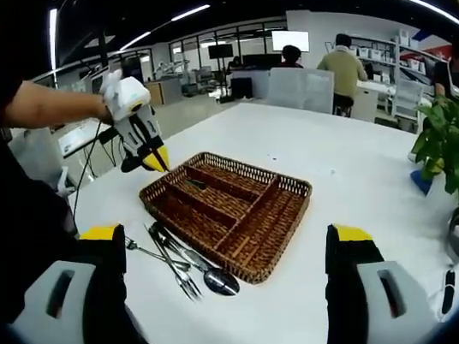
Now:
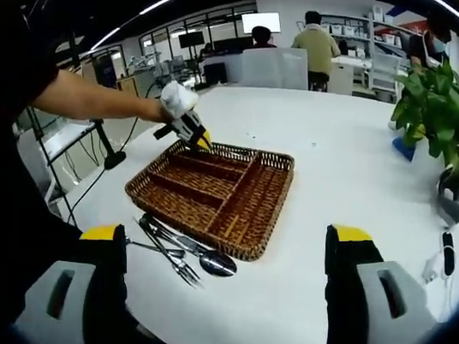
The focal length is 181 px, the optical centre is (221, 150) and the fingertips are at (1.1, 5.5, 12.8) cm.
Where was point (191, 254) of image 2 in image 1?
[196, 268]
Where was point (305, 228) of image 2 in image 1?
[313, 256]
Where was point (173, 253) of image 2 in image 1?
[178, 265]
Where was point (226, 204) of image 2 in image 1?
[239, 225]
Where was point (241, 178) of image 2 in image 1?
[256, 200]
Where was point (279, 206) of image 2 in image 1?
[291, 233]
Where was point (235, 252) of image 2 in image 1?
[241, 273]
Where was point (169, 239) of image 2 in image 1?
[177, 251]
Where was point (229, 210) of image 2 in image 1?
[240, 230]
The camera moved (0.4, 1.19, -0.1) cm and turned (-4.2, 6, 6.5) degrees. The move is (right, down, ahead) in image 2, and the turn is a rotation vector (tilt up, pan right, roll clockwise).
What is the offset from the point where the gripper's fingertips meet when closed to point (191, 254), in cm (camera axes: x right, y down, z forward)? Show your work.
Same point in image 1: (196, 268)
Lens distortion: too large to triangulate
Depth ≈ 29.7 cm
Right of the camera ≈ -5.6 cm
Down from the camera ≈ 19.4 cm
Offset = (right, down, depth) - fingertips = (-5.6, 19.4, 29.7) - (1.1, 5.5, 12.8) = (-6.7, 13.9, 16.9) cm
Between the fingers? no
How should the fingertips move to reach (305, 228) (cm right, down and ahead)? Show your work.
Same point in image 1: (313, 256)
Lens distortion: too large to triangulate
Depth ≈ 30.8 cm
Right of the camera ≈ 16.6 cm
Down from the camera ≈ 15.3 cm
Offset = (right, down, depth) - fingertips = (16.6, 15.3, 30.8) - (1.1, 5.5, 12.8) = (15.5, 9.8, 18.0) cm
Between the fingers? no
